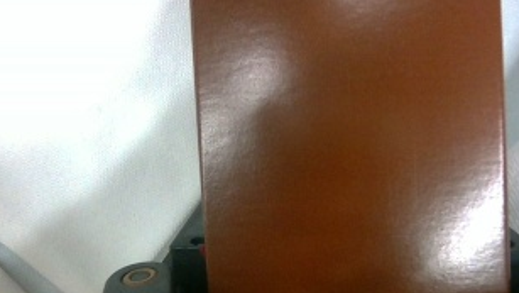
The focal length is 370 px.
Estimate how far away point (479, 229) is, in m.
0.069
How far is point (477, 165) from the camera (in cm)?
6.8
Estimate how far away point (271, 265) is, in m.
0.070
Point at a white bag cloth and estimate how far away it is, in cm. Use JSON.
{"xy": [70, 124], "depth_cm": 12.8}
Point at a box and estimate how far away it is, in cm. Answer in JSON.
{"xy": [349, 183], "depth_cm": 6.9}
